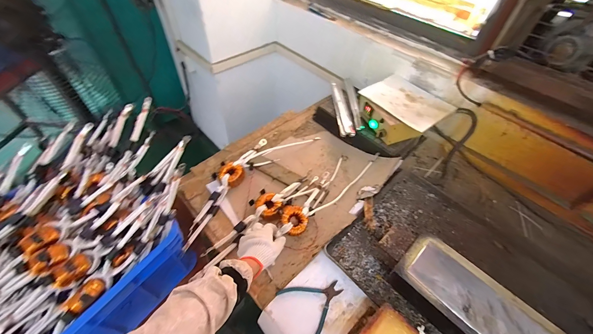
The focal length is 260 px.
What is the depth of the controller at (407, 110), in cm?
88.1
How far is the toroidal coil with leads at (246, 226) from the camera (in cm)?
72.6
